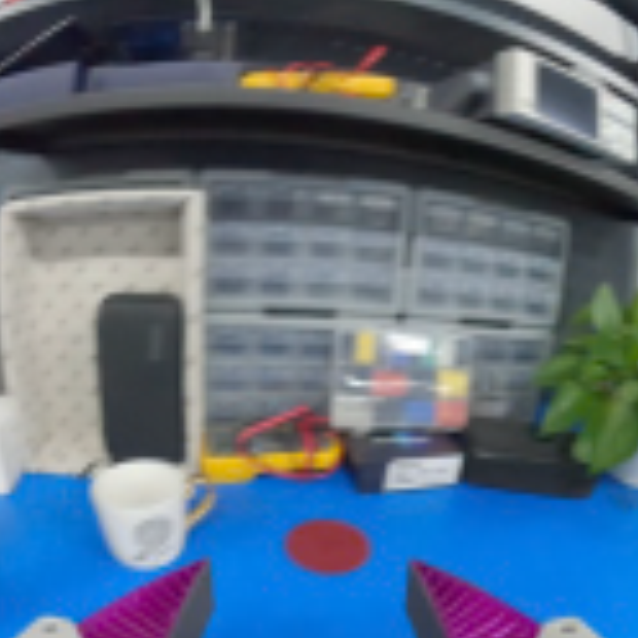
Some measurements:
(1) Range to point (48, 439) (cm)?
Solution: Approximately 54.9 centimeters.
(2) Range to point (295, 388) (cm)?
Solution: Approximately 63.4 centimeters.
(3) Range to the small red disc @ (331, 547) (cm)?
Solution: Approximately 42.5 centimeters.
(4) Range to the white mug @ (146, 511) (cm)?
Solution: Approximately 34.1 centimeters.
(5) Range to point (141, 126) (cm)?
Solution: Approximately 51.3 centimeters.
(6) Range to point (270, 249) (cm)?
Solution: Approximately 59.0 centimeters.
